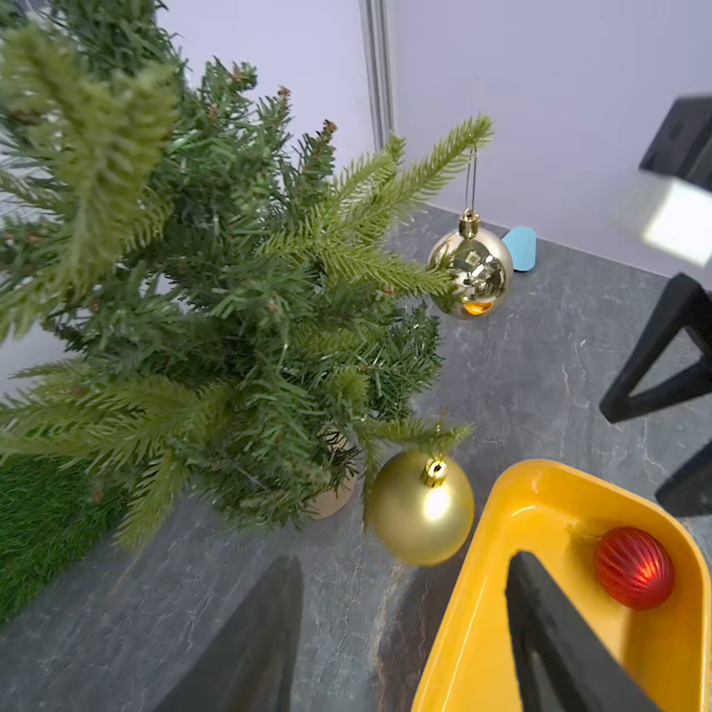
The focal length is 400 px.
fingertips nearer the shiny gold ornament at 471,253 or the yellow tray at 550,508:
The shiny gold ornament.
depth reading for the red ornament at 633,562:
320 mm.
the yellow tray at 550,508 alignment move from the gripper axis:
152 mm right and 216 mm down.
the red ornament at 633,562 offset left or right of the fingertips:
191 mm right.
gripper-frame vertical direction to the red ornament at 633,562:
Down.
